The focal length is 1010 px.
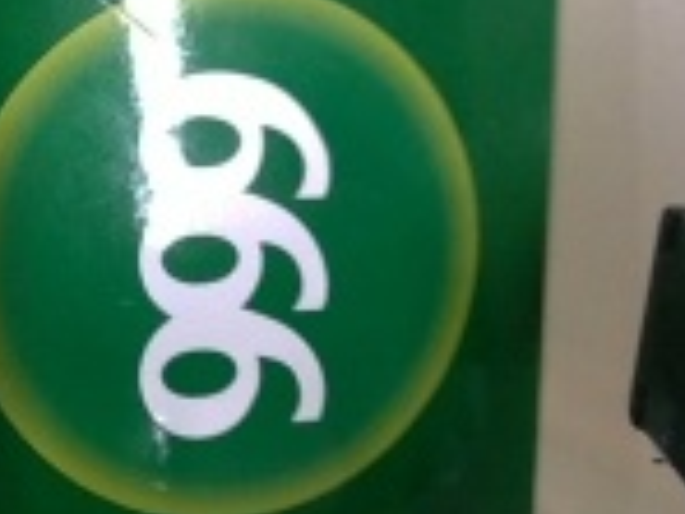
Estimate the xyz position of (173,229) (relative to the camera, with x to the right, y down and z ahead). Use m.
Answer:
(-0.015, -0.002, 0.087)

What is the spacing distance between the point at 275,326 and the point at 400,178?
0.058 feet

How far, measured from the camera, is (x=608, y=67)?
0.211m

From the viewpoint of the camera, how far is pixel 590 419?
22.1 centimetres

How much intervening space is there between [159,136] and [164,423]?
0.025 meters

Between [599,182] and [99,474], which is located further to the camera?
[599,182]

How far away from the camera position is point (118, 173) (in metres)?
0.084

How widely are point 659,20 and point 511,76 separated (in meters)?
0.129

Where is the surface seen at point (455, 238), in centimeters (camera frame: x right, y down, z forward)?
(1.0, -0.2, 9.7)

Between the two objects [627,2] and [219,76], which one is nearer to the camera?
[219,76]

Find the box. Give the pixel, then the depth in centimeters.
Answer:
[192,252], 8.7 centimeters

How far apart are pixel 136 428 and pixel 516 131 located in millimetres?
45

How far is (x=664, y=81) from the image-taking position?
216 mm

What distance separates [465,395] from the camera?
100mm

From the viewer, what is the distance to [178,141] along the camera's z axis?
8.6 cm

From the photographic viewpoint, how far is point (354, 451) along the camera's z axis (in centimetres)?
9.6

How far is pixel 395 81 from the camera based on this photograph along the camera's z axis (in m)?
0.093
